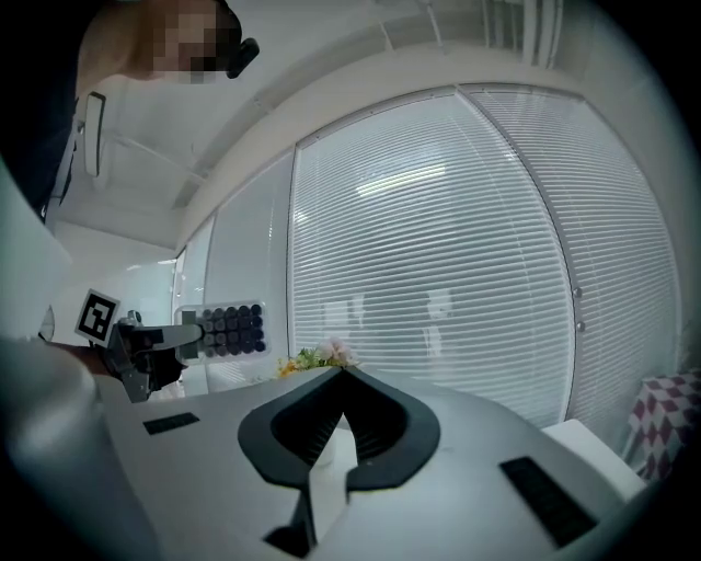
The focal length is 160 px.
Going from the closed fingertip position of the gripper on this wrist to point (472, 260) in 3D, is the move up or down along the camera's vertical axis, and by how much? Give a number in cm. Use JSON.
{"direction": "up", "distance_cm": 10.7}

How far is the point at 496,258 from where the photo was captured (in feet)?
1.285

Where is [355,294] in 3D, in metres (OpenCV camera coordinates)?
(0.022, 0.055, 0.574)

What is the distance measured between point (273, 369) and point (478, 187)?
1.114 metres

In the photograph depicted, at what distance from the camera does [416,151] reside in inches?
21.25

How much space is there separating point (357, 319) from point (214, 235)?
1476 mm

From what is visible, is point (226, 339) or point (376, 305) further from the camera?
point (376, 305)

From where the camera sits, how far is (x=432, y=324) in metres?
0.452

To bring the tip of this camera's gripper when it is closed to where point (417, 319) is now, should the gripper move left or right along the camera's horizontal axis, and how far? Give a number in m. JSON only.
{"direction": "right", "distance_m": 0.216}

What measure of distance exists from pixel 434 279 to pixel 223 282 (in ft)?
4.070

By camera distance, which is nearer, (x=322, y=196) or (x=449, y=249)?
(x=449, y=249)

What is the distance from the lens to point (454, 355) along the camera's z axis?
0.410 meters

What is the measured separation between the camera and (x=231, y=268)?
0.963m

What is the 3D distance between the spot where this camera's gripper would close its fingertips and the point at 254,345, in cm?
21.0

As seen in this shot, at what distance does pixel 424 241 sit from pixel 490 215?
0.236m

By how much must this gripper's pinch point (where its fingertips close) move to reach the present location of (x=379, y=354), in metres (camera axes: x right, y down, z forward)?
(0.106, 0.195, 0.400)

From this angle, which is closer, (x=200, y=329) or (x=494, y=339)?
(x=200, y=329)

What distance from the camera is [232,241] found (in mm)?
1010

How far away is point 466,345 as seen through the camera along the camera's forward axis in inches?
15.74

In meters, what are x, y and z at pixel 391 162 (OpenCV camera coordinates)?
(0.173, -0.472, 0.583)

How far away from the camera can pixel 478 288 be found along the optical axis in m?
0.408

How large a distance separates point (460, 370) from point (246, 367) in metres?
1.006

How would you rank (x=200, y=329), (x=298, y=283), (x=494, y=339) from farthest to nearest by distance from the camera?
1. (x=298, y=283)
2. (x=494, y=339)
3. (x=200, y=329)

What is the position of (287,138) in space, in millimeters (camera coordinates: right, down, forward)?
(-438, -998, 931)

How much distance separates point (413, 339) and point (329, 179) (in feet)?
2.482

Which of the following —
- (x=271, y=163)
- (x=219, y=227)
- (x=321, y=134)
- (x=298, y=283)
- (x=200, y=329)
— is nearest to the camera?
(x=200, y=329)

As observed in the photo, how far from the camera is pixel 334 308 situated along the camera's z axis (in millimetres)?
602
